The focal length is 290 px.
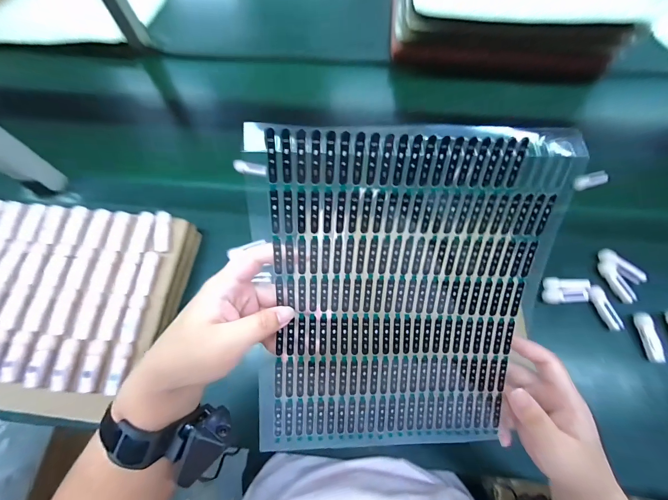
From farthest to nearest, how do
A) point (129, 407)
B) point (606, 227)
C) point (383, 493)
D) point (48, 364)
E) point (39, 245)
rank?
1. point (606, 227)
2. point (39, 245)
3. point (48, 364)
4. point (383, 493)
5. point (129, 407)

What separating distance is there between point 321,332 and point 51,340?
416 millimetres

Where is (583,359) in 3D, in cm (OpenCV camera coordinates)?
(38.9, 17.1, 44.9)

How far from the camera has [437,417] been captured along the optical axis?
0.857 ft

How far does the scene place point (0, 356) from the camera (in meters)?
0.392

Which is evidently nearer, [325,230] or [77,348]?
[325,230]

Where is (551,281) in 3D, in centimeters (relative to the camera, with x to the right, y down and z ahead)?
(34.2, 5.0, 45.4)

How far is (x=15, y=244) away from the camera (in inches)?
17.61

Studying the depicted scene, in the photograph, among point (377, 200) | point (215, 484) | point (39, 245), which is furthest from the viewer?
point (215, 484)

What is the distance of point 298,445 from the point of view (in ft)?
0.823

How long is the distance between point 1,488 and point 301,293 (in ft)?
3.367

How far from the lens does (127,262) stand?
1.451 feet

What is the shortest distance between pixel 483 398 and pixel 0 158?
748mm

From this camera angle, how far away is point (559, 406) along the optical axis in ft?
0.824

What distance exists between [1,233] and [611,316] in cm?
94.5

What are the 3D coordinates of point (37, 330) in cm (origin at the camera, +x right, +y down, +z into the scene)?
(-41.9, 11.4, 40.7)

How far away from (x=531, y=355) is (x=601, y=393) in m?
0.319

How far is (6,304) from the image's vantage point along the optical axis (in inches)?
16.36

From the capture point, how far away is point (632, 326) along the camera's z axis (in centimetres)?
42.5

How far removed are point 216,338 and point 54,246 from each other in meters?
0.434

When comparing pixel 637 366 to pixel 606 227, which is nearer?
pixel 637 366

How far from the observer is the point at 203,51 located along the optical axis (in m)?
0.957
